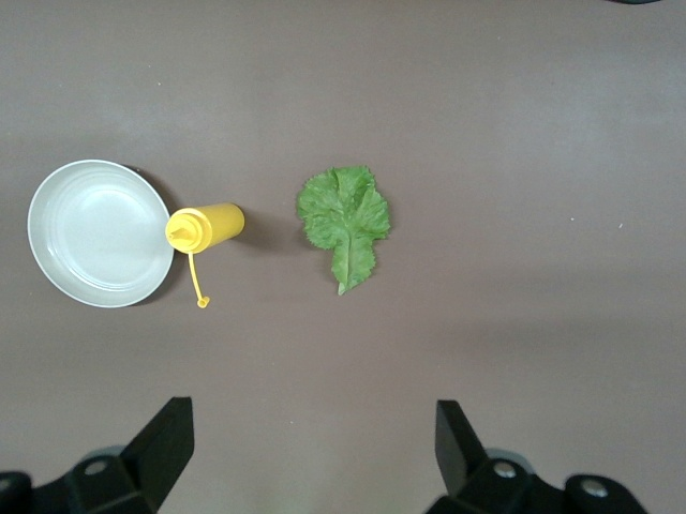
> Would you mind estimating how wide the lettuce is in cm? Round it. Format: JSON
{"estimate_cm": 11}
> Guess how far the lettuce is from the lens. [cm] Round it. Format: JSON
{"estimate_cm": 54}
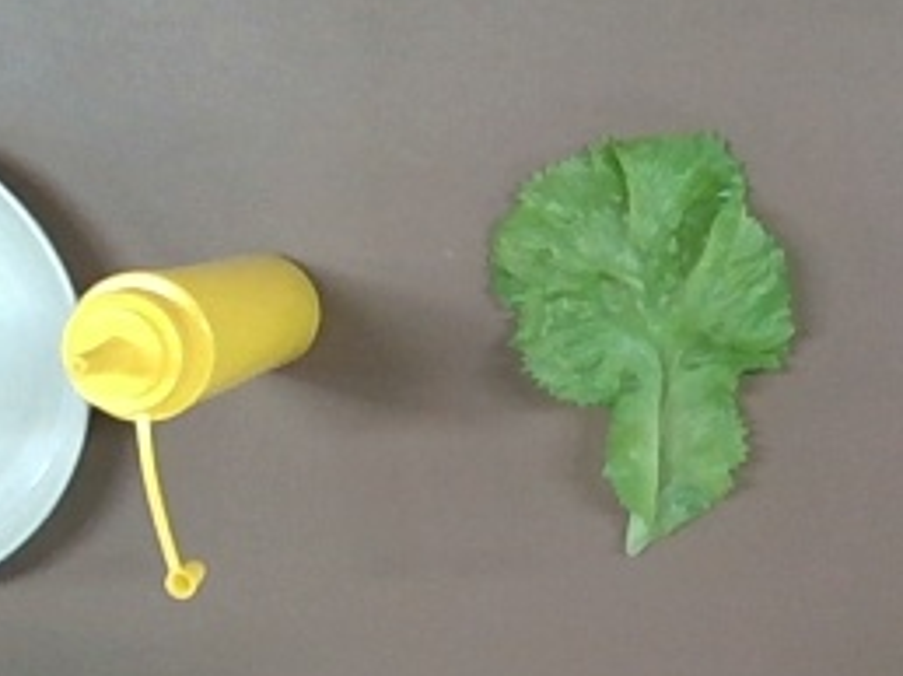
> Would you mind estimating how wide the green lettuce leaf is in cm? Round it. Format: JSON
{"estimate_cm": 11}
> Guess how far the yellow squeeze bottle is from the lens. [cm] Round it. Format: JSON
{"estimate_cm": 43}
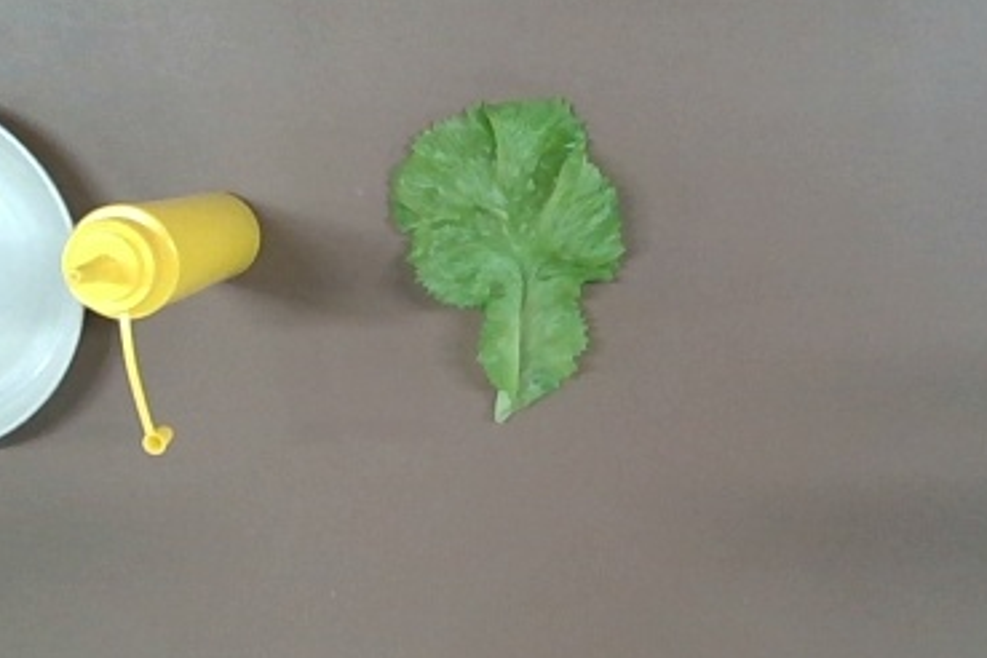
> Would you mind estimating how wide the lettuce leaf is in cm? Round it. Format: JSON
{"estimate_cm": 11}
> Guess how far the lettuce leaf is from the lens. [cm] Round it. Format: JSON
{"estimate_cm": 54}
